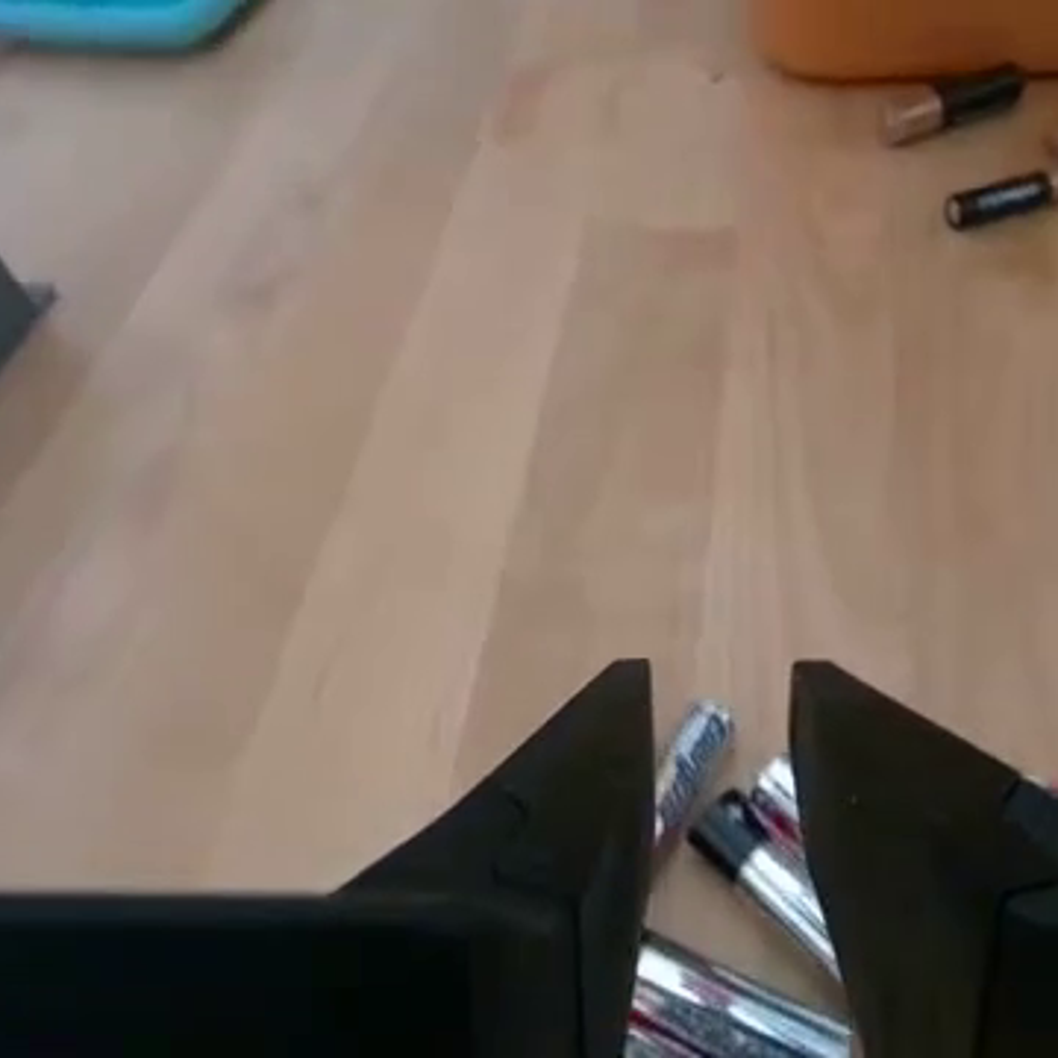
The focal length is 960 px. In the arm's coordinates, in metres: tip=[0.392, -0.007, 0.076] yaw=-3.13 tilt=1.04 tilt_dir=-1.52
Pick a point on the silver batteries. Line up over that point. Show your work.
Silver batteries: pixel (777, 886)
Where the gripper would land: (740, 926)
Gap right in the image ~ 0.007 m
Gap up in the image ~ 0.004 m
Image right, in the arm's axes = (cos(yaw), sin(yaw)) = (cos(-3.13), sin(-3.13)) = (-1.000, -0.012)
Image up, in the arm's axes = (-sin(yaw), cos(yaw)) = (0.012, -1.000)
Move = gap right * image right + gap up * image up = 0.007 * (-1.000, -0.012) + 0.004 * (0.012, -1.000) = (-0.007, -0.004) m
Target = tip + move = (0.392, -0.007) + (-0.007, -0.004) = (0.385, -0.011) m
Length of the move = sqrt((-0.007)**2 + (-0.004)**2) = 0.008 m
Lined up before moving (within 0.02 m)? 0.008 < 0.02, so yes
